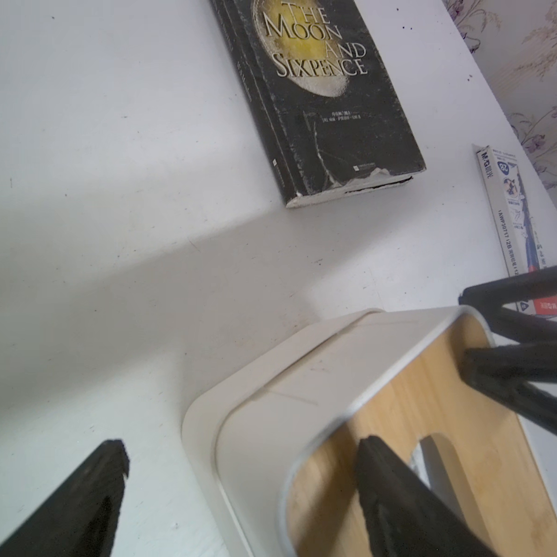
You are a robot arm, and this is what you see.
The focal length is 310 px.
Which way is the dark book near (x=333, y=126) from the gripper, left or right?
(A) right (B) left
A
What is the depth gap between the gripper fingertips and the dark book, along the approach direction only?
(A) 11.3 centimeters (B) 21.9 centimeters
B
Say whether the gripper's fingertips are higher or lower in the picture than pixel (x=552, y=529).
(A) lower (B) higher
B
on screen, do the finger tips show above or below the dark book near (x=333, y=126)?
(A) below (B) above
A
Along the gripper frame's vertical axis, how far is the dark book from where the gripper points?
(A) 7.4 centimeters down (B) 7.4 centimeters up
B
